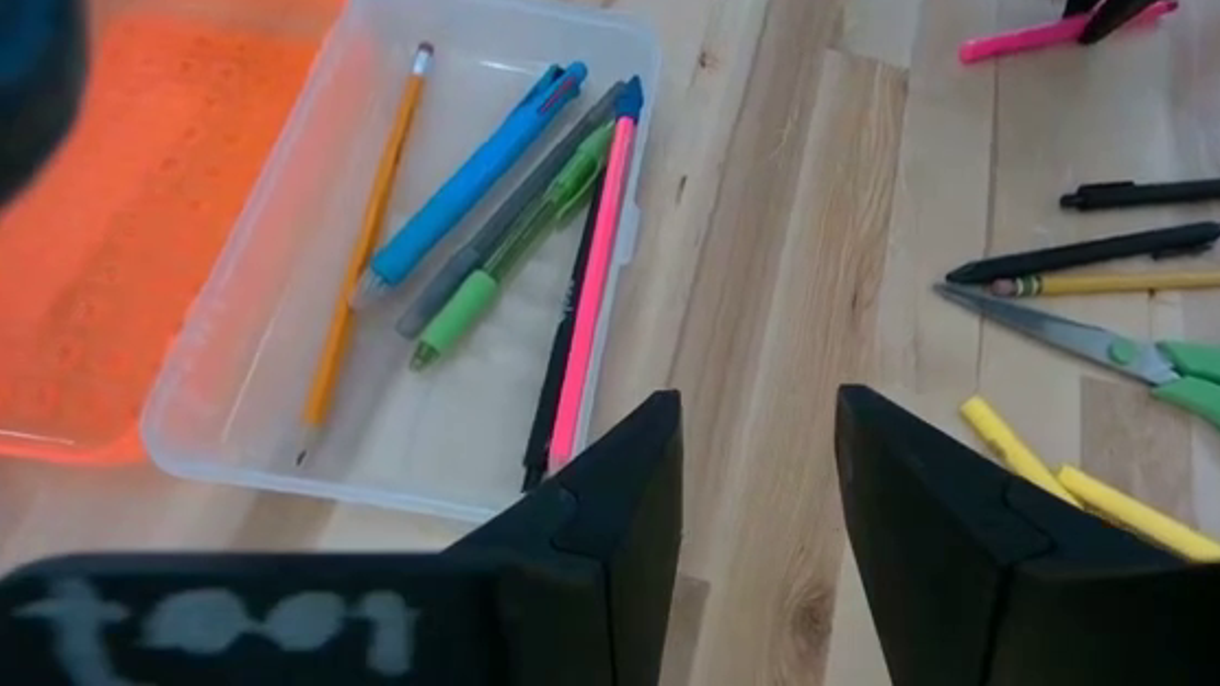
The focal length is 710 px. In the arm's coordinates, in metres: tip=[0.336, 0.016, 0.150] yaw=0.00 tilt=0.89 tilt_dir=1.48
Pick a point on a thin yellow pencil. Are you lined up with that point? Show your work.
Thin yellow pencil: pixel (1126, 281)
Where the gripper would land if lowered straight down: (684, 582)
Error right in the picture ≈ 0.192 m
Error up in the picture ≈ 0.125 m
Picture right, in the arm's axes = (cos(yaw), sin(yaw)) = (cos(0.00), sin(0.00)) = (1.000, 0.000)
Picture up, in the arm's axes = (-sin(yaw), cos(yaw)) = (0.000, 1.000)
Move = error right × picture right + error up × picture up = 0.192 × (1.000, 0.000) + 0.125 × (0.000, 1.000) = (0.192, 0.125) m
New position = tip + move = (0.336, 0.016) + (0.192, 0.125) = (0.528, 0.141) m
Length of the move = √(0.192² + 0.125²) = 0.229 m
Lined up (within 0.02 m)? 0.229 ≥ 0.02, so no
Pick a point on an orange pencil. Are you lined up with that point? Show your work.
Orange pencil: pixel (386, 180)
Where the gripper would land if lowered straight down: (684, 582)
Error right in the picture ≈ -0.127 m
Error up in the picture ≈ 0.150 m
Picture right, in the arm's axes = (cos(yaw), sin(yaw)) = (cos(0.00), sin(0.00)) = (1.000, 0.000)
Picture up, in the arm's axes = (-sin(yaw), cos(yaw)) = (0.000, 1.000)
Move = error right × picture right + error up × picture up = -0.127 × (1.000, 0.000) + 0.150 × (0.000, 1.000) = (-0.127, 0.150) m
New position = tip + move = (0.336, 0.016) + (-0.127, 0.150) = (0.209, 0.166) m
Length of the move = √((-0.127)² + 0.150²) = 0.197 m
Lined up (within 0.02 m)? 0.197 ≥ 0.02, so no
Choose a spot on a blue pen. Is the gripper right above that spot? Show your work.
Blue pen: pixel (472, 176)
Where the gripper would land if lowered straight down: (684, 582)
Error right in the picture ≈ -0.091 m
Error up in the picture ≈ 0.149 m
Picture right, in the arm's axes = (cos(yaw), sin(yaw)) = (cos(0.00), sin(0.00)) = (1.000, 0.000)
Picture up, in the arm's axes = (-sin(yaw), cos(yaw)) = (0.000, 1.000)
Move = error right × picture right + error up × picture up = -0.091 × (1.000, 0.000) + 0.149 × (0.000, 1.000) = (-0.091, 0.149) m
New position = tip + move = (0.336, 0.016) + (-0.091, 0.149) = (0.245, 0.165) m
Length of the move = √((-0.091)² + 0.149²) = 0.175 m
Lined up (within 0.02 m)? 0.175 ≥ 0.02, so no
